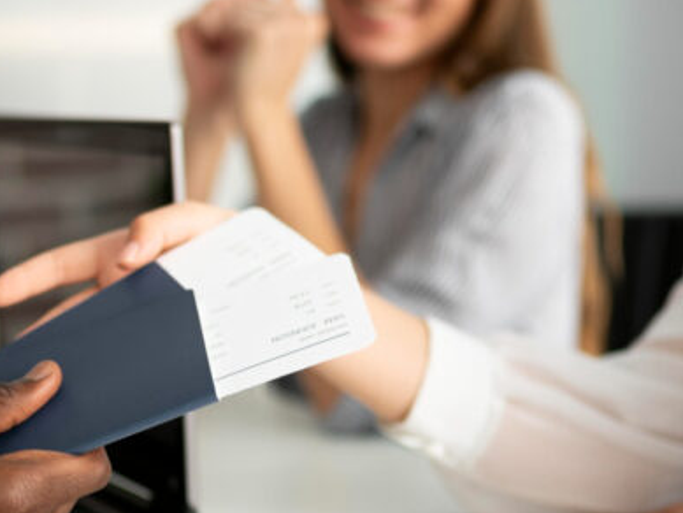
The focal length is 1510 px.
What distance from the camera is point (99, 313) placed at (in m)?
0.80

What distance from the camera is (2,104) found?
273cm

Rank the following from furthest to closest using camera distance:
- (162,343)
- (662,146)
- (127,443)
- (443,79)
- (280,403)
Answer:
(662,146)
(443,79)
(280,403)
(127,443)
(162,343)

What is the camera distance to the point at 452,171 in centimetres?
176

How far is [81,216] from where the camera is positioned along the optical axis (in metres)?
1.07

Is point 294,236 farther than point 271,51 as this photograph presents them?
No

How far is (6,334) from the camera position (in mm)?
1264

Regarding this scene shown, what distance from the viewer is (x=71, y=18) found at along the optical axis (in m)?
2.75

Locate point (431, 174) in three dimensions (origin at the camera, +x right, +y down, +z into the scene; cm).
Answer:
(11, -10, 185)

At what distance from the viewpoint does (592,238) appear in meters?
2.02

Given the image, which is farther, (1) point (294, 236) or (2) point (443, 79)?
(2) point (443, 79)

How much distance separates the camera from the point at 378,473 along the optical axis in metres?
1.27

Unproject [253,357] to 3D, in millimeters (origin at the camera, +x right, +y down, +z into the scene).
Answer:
(-43, 49, 736)

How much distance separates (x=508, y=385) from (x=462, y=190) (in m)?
0.65

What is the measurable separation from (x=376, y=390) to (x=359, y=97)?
3.55 feet

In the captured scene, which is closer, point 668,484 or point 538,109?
point 668,484

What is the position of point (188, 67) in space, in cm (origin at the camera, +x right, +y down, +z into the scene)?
(-19, -23, 186)

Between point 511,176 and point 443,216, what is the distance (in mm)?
90

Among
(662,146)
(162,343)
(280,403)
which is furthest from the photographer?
(662,146)

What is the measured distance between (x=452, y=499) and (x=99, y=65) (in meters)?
1.78

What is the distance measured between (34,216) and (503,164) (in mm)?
701

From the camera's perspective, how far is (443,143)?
1.85 metres

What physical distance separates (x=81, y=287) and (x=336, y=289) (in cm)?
30
